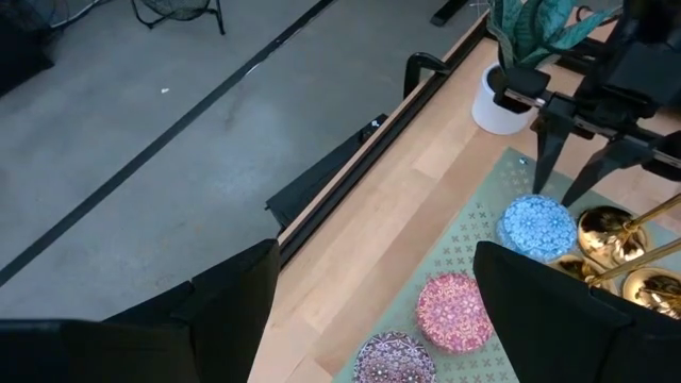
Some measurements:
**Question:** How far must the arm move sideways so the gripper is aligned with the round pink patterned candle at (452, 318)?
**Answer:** Right 8 cm

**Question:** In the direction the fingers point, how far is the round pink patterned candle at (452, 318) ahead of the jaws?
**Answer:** 13 cm

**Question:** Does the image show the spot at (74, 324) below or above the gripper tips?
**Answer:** Below

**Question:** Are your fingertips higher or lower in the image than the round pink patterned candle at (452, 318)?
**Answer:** Higher

